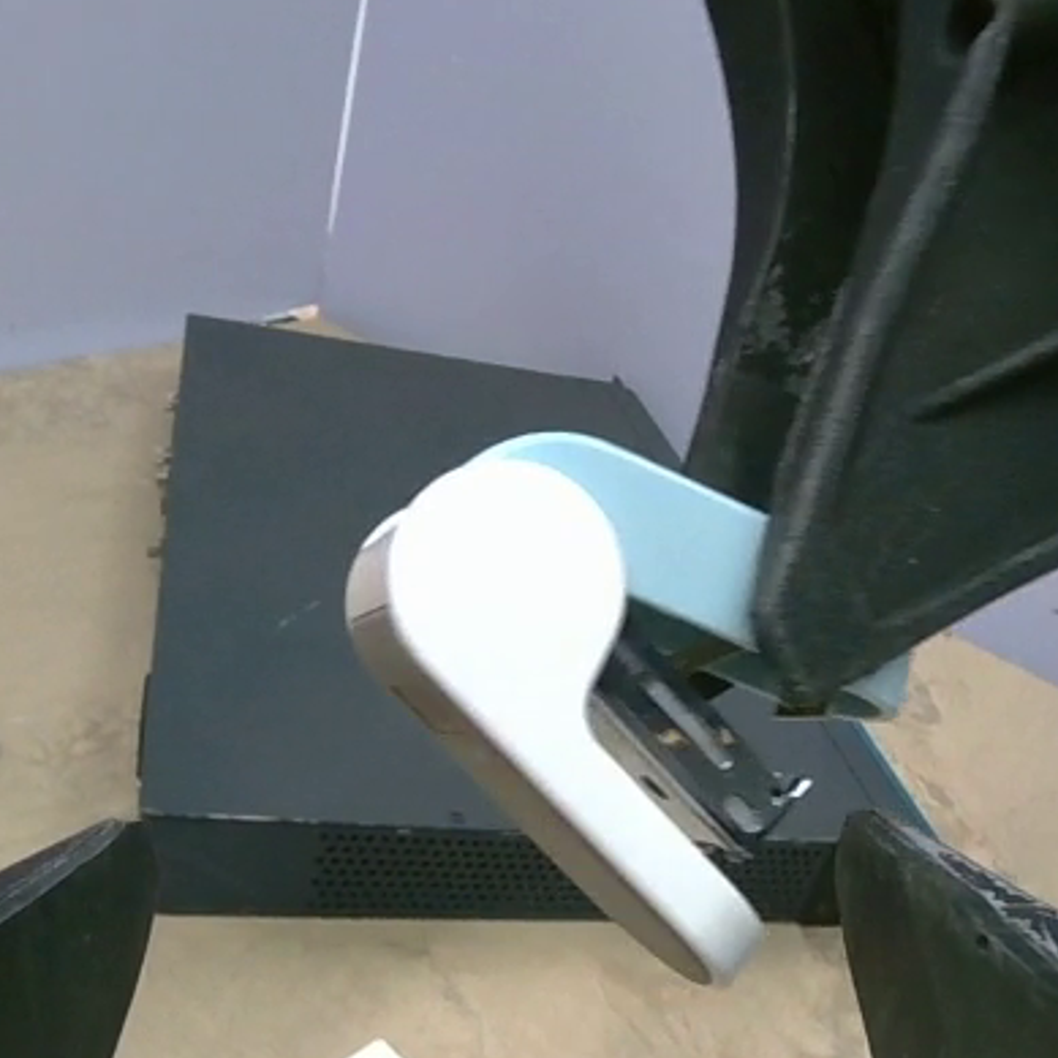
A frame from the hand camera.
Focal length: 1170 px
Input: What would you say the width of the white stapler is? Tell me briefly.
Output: To grasp the white stapler, the gripper must open about 0.054 metres.
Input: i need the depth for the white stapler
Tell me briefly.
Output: From the lens, the white stapler is about 0.121 metres away.
